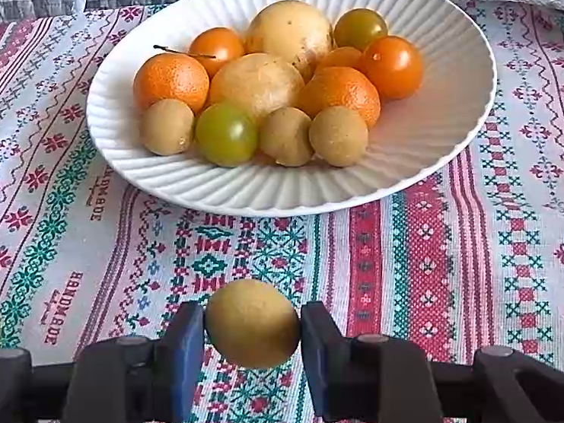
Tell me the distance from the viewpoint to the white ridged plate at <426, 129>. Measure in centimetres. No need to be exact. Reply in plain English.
The white ridged plate at <426, 129> appears at a camera distance of 25 cm.

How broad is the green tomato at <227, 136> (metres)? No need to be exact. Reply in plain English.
The width of the green tomato at <227, 136> is 0.03 m.

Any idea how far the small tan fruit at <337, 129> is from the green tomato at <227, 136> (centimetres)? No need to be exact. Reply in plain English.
Measured point to point, the small tan fruit at <337, 129> and the green tomato at <227, 136> are 5 cm apart.

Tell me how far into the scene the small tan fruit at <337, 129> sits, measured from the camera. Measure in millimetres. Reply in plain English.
In this image, the depth of the small tan fruit at <337, 129> is roughly 242 mm.

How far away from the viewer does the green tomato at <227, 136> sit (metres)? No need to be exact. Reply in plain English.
Looking through the camera, the green tomato at <227, 136> is about 0.25 m away.

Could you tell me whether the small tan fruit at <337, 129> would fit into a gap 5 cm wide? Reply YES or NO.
YES.

